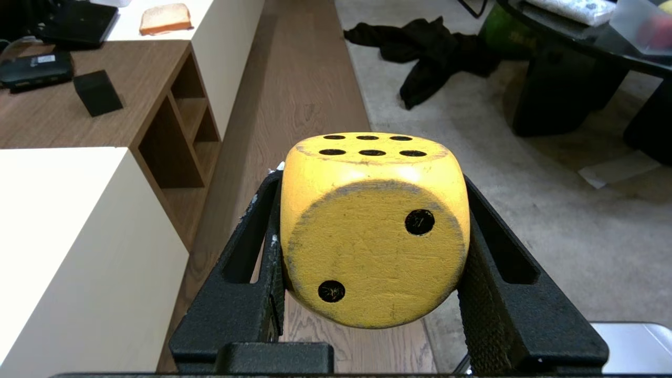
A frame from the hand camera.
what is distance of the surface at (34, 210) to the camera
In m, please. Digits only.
0.414

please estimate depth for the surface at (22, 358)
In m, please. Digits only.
0.322

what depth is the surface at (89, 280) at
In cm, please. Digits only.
41.0

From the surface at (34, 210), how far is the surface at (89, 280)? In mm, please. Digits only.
109

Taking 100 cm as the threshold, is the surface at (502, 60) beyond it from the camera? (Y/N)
Y.

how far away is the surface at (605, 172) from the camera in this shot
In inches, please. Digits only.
39.8

